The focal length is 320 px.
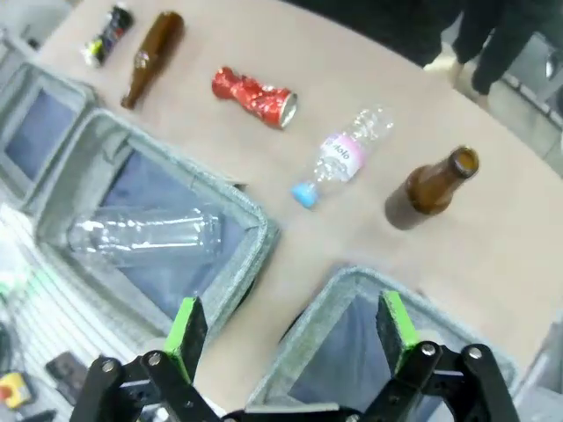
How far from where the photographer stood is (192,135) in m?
0.456

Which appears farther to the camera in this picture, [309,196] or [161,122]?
[161,122]

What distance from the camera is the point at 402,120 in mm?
433

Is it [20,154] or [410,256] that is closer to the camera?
[410,256]

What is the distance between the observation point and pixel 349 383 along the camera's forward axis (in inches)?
14.70

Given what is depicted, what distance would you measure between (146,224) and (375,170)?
0.318m

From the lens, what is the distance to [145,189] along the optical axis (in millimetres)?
440

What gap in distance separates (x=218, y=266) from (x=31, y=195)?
319 mm

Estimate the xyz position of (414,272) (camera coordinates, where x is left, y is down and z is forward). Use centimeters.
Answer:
(-17.6, 7.4, 39.6)

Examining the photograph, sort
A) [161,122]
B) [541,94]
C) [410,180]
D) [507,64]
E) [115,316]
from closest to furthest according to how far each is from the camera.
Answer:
[410,180] < [115,316] < [161,122] < [507,64] < [541,94]

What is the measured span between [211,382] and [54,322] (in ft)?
1.466

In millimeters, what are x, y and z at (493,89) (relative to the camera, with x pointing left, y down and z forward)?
(-1054, -640, 1265)

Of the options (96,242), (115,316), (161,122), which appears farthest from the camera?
(161,122)

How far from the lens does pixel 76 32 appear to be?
1.766ft

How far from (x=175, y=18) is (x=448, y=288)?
606 millimetres

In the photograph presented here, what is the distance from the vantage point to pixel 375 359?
1.234ft

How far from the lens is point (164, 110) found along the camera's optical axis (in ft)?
1.541

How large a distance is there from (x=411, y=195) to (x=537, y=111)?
5.249 ft

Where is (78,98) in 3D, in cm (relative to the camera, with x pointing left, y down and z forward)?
(38.4, -22.3, 49.0)

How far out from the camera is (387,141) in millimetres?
430

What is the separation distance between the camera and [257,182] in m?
0.435

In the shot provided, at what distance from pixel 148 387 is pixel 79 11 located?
857 millimetres

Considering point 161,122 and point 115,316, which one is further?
point 161,122
